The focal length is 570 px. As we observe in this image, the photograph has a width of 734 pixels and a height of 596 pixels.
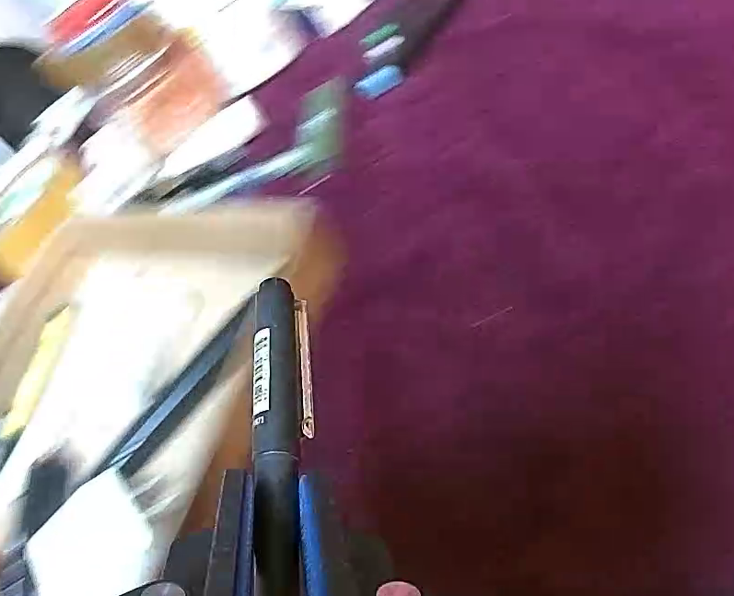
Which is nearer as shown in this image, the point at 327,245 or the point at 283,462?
the point at 283,462

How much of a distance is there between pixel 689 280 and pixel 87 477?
27.8 cm

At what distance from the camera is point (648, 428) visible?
174mm

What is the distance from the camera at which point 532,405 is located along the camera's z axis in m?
0.195

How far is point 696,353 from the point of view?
0.182 meters

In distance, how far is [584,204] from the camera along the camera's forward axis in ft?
0.780

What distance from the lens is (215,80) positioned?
37.6 centimetres

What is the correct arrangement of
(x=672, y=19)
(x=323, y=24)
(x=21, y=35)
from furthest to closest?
(x=21, y=35) > (x=323, y=24) > (x=672, y=19)

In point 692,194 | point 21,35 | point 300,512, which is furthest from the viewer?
point 21,35

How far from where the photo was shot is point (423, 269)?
9.75 inches

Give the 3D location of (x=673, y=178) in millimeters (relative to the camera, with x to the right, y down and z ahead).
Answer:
(142, -56, 228)

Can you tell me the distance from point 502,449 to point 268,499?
104mm

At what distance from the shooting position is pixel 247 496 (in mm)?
108

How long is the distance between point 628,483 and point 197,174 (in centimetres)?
29.9

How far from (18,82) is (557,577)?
5.125 ft

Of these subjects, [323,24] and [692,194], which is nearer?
[692,194]

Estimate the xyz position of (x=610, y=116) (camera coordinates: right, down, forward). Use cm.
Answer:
(12.8, -9.3, 26.3)

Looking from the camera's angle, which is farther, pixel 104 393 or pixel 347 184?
pixel 347 184

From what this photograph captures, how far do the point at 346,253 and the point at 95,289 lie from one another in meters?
0.172

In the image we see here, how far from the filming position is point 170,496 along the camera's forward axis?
216 millimetres

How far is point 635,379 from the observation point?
18.6 cm

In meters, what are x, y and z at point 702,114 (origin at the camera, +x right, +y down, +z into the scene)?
(0.175, -0.094, 0.243)

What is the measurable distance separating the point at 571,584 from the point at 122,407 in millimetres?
214
